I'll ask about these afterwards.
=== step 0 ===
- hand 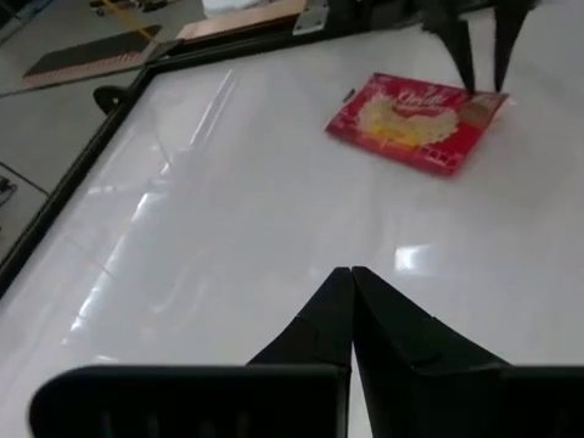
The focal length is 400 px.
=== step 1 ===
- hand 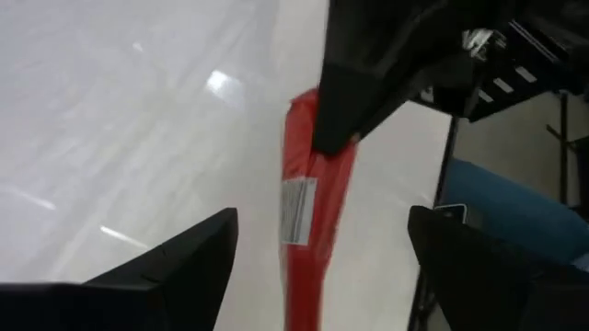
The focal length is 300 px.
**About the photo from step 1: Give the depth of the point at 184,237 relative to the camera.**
3.0 inches.

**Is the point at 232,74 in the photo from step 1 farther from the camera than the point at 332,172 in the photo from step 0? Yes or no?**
No.

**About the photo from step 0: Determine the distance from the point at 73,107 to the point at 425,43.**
129.8 inches.

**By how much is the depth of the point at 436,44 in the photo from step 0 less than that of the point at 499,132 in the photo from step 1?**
46.5 inches.

